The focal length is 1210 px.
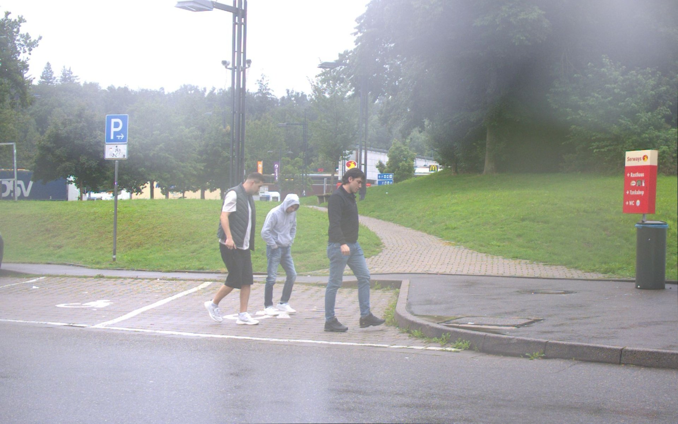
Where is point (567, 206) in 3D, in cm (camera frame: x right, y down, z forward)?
(579, -2, 3034)

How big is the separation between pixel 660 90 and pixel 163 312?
27.3 meters

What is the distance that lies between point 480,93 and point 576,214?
2228 centimetres

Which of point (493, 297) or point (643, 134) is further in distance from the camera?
point (643, 134)

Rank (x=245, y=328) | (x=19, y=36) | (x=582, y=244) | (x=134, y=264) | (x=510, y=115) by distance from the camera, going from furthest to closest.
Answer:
(x=19, y=36), (x=510, y=115), (x=582, y=244), (x=134, y=264), (x=245, y=328)

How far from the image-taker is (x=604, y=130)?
137 ft

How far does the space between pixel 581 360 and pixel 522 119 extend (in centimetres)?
3641

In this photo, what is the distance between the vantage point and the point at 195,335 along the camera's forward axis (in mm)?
13704

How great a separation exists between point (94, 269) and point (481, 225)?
33.1ft

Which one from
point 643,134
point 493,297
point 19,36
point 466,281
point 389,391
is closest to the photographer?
point 389,391

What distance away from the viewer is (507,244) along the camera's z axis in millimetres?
25783

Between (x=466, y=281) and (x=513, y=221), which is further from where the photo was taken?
(x=513, y=221)

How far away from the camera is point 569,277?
19338 millimetres

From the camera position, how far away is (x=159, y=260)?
2542 cm

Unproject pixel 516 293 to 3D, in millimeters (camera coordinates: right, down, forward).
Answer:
(2512, 1185, 16945)

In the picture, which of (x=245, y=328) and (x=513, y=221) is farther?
(x=513, y=221)

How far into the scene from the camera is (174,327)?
14.7 metres

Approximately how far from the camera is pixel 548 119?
160 ft

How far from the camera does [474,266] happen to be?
2188 centimetres

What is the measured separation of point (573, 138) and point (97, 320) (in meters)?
35.0

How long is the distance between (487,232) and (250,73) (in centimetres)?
763

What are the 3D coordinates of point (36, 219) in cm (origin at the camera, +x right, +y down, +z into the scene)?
(-781, 30, 3152)

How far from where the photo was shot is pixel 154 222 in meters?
29.4
